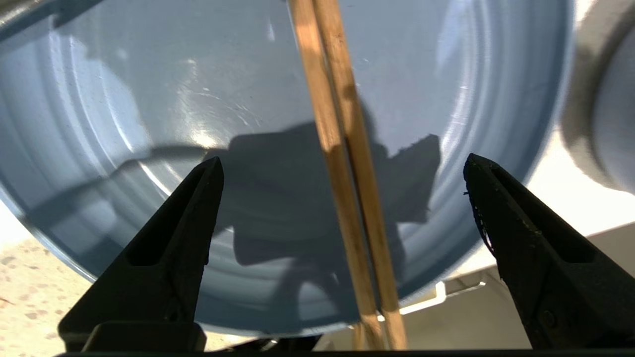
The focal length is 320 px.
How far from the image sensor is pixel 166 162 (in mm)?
133

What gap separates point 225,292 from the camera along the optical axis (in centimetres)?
13.9

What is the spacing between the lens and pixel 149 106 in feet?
0.415

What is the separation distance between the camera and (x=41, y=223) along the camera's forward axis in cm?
11.3

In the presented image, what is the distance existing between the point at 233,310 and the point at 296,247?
0.124 feet

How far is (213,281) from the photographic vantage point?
139mm

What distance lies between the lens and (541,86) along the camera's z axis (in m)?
0.126

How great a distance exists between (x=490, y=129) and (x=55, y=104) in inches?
6.77

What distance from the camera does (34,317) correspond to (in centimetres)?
14.3

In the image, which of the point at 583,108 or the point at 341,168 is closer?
the point at 341,168

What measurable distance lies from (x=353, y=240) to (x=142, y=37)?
110 mm

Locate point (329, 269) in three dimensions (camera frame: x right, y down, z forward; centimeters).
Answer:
(0.6, 4.0, 14.7)

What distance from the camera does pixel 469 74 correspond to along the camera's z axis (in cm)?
13.8

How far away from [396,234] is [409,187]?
2.3 centimetres

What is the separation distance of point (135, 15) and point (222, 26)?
3.1 cm

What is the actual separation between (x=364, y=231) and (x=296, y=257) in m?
0.039

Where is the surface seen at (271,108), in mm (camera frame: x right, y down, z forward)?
(-18, -31, 132)

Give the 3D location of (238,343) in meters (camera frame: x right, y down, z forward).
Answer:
(-0.040, 0.083, 0.165)

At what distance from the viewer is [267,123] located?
0.438ft
